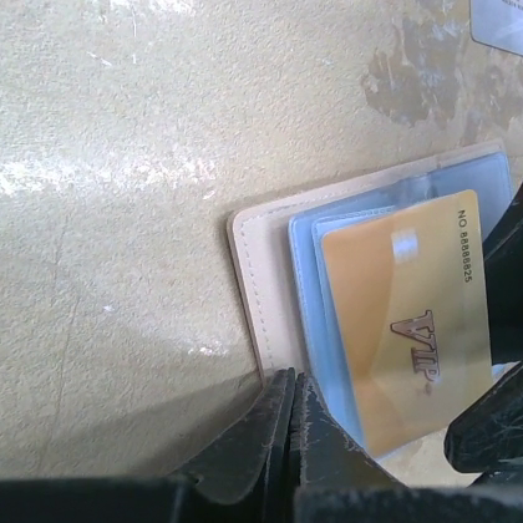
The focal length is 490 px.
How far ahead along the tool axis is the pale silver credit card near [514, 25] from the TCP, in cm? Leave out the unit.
17.5
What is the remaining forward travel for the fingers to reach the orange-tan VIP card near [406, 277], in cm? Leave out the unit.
2.6
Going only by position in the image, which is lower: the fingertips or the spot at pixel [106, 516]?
the spot at pixel [106, 516]
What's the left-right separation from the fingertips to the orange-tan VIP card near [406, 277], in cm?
3.5 to the right
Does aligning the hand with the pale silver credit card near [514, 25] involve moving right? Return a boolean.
true
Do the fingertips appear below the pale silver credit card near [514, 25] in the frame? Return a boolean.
true
